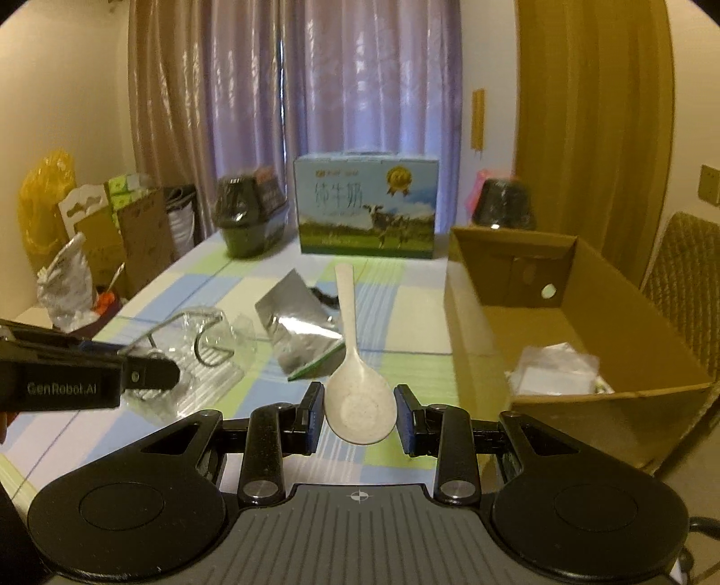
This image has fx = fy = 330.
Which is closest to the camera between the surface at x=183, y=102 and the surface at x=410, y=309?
the surface at x=410, y=309
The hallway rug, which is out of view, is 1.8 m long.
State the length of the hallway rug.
1.8 m
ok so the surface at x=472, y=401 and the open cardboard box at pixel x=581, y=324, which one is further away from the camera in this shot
the open cardboard box at pixel x=581, y=324
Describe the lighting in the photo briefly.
dim indoor light, with curtains backlit
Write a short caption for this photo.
Robot gripper at a cluttered dining table
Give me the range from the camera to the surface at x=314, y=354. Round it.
about 15 inches
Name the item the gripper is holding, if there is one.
a white spoon
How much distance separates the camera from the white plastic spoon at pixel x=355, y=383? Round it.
about 6 inches
